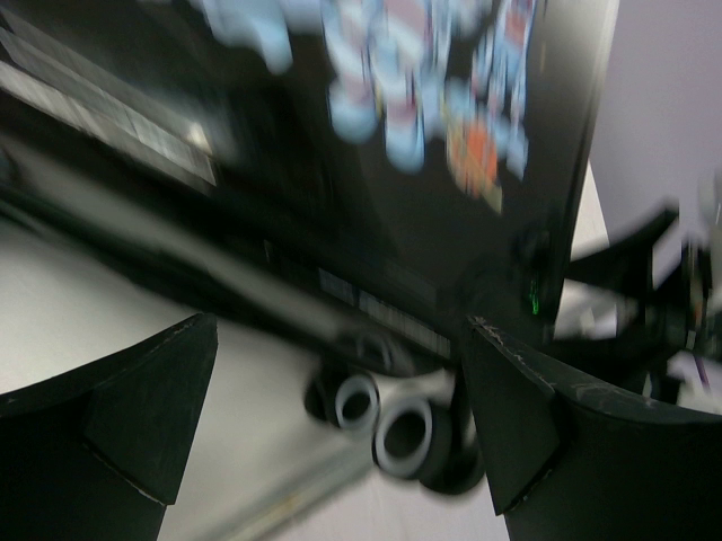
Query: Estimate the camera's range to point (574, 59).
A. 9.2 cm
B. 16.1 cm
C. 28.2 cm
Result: C
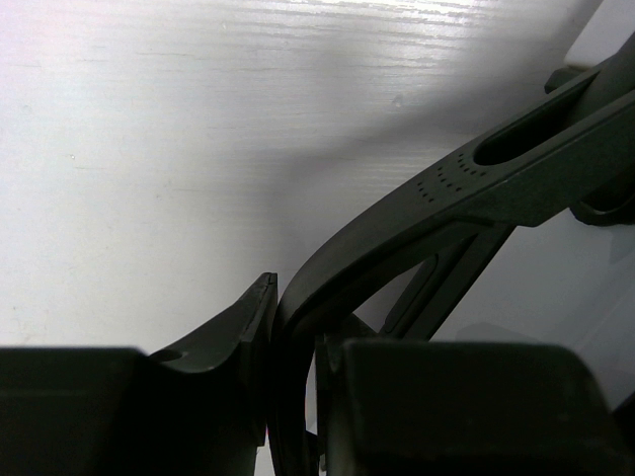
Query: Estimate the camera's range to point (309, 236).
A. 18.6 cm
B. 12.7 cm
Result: A
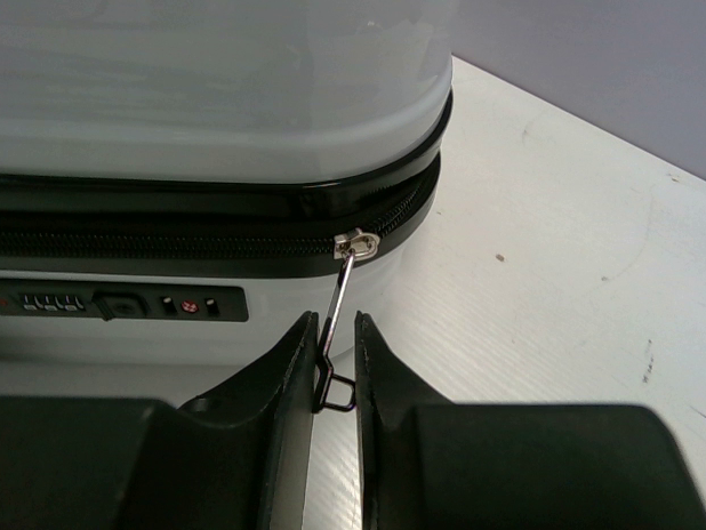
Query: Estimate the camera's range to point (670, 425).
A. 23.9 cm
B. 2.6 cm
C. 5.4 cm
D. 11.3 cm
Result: A
